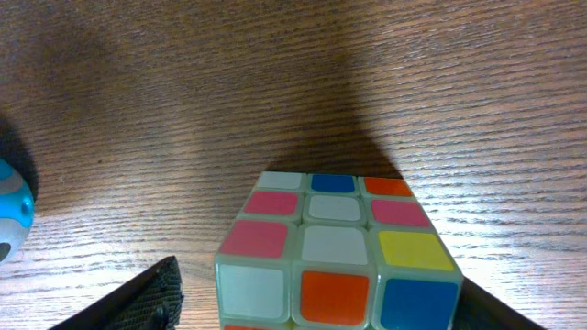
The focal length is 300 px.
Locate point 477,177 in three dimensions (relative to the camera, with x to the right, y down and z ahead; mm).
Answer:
(71, 5, 112)

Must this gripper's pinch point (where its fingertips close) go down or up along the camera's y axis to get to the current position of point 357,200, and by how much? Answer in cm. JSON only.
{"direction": "up", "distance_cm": 2.3}

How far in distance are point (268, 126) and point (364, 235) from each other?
0.059 meters

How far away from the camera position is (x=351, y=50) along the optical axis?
0.103 metres

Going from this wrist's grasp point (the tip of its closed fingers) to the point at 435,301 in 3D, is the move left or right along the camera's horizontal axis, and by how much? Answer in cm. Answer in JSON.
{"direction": "right", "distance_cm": 3.2}

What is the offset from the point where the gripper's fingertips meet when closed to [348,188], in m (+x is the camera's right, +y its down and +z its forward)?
(0.020, -0.026, 0.009)

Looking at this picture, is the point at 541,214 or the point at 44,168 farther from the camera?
the point at 44,168

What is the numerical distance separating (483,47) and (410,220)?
0.064m

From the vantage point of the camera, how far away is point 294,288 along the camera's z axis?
6.7 centimetres

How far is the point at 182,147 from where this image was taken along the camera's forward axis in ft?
0.404

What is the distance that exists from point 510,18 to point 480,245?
3.34 inches

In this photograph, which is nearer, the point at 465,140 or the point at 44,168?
the point at 465,140

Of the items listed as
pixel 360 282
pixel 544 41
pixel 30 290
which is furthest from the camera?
pixel 30 290

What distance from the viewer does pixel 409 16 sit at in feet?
0.319

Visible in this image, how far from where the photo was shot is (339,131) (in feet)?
0.370

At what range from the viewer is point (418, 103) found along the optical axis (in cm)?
10.6

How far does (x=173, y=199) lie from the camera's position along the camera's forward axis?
132 millimetres

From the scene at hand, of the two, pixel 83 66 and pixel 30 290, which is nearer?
pixel 83 66

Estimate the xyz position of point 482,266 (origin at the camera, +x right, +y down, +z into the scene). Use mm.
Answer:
(81, 43, 124)

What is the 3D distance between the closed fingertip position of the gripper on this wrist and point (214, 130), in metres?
0.062

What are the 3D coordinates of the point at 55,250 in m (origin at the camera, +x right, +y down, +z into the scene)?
(-0.121, 0.045, 0.151)

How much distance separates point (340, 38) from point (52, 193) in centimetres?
14.7

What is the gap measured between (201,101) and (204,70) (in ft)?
0.039

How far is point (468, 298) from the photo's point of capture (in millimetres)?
64

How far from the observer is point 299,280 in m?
0.067

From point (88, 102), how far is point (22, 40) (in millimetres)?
32

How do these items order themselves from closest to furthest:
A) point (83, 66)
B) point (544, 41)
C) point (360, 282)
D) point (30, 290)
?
point (360, 282) → point (544, 41) → point (83, 66) → point (30, 290)
